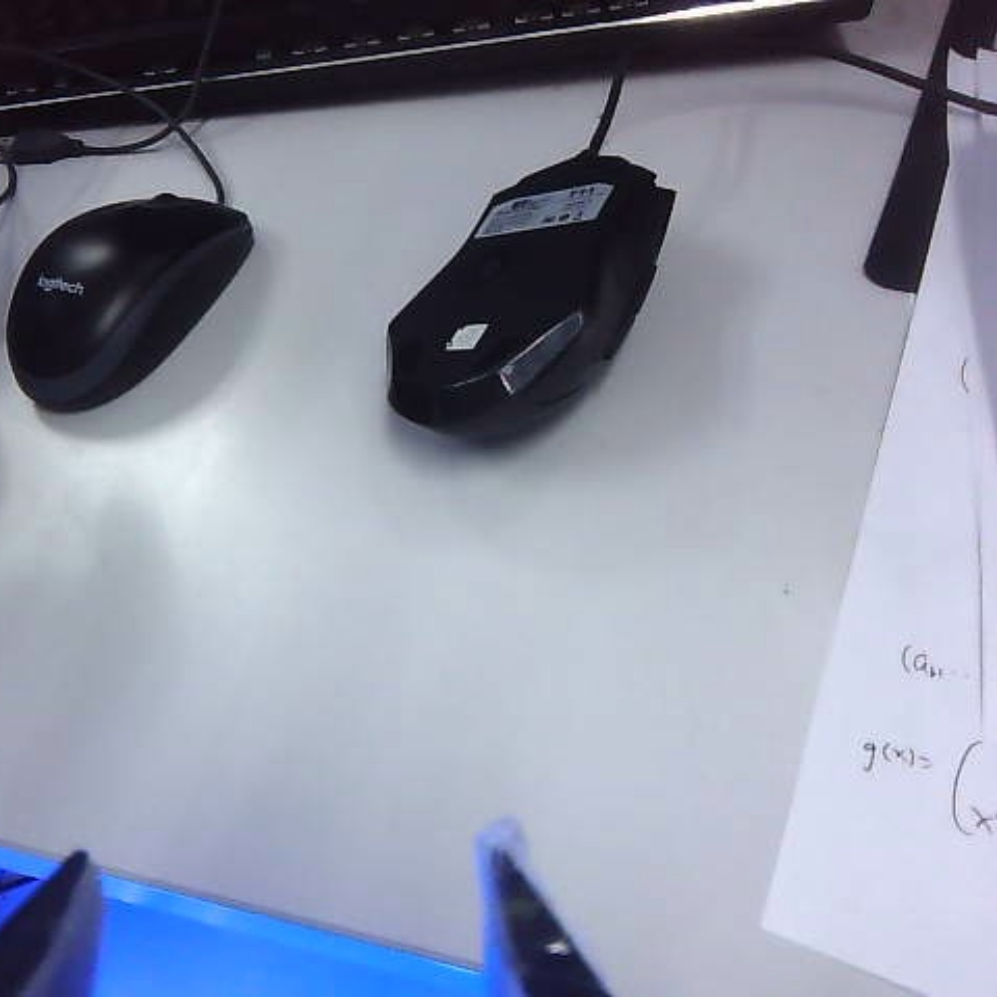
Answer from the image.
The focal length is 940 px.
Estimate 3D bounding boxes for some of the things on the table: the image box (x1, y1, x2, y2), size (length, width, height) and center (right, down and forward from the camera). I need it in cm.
- black computer mouse: [388, 154, 675, 436]; [10.6, 6.3, 4.9]; [1.0, -5.5, 29.2] cm

